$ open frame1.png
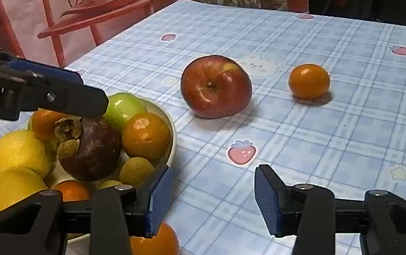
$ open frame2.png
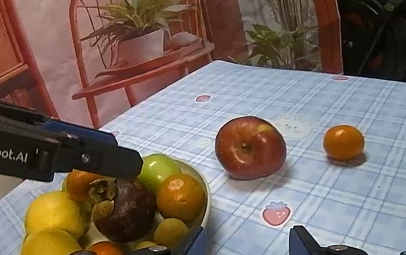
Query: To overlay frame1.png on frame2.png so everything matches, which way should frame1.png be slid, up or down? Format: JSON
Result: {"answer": "down"}
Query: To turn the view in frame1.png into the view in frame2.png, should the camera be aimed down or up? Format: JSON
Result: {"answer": "up"}
